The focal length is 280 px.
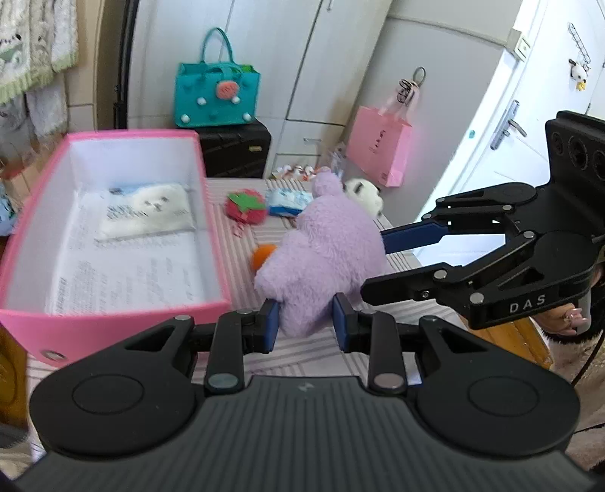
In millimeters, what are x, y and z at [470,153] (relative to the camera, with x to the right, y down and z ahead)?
(576, -277, 829)

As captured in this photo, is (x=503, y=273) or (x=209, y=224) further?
(x=209, y=224)

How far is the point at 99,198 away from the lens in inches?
13.26

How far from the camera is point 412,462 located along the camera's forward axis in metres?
0.033

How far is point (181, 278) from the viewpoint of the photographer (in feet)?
0.980

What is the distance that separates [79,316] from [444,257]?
136.9cm

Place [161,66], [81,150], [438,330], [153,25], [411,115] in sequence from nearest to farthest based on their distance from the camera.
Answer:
[438,330], [81,150], [153,25], [161,66], [411,115]

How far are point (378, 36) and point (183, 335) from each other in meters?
1.422

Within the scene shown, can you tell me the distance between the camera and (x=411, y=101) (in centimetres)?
93.0

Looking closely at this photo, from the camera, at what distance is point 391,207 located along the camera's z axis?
110.9 cm

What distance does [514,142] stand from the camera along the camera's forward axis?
2.755 feet

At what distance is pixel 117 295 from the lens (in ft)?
0.827

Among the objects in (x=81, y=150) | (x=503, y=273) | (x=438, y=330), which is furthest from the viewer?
(x=81, y=150)

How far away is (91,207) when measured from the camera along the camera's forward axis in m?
0.321

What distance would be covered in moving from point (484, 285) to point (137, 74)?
109.9 centimetres

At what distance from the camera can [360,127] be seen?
3.671 feet

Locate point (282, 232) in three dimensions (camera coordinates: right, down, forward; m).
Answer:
(-0.032, -0.002, 0.415)

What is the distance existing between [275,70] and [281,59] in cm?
5.3

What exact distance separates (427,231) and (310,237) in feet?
0.274

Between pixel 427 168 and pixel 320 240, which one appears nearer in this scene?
pixel 320 240

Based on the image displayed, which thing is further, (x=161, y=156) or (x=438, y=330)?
(x=161, y=156)

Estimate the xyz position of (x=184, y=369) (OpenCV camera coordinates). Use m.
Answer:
(-0.036, 0.041, 0.072)

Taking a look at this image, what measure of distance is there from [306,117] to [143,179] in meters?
0.999
